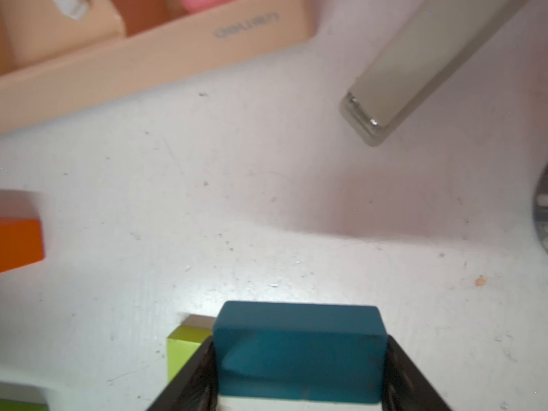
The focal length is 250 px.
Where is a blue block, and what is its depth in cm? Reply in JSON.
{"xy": [292, 351], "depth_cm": 8.3}
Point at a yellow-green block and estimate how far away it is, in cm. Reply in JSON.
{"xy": [187, 338], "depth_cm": 16.3}
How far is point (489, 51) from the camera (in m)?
0.132
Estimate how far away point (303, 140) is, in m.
0.149
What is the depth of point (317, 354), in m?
0.083
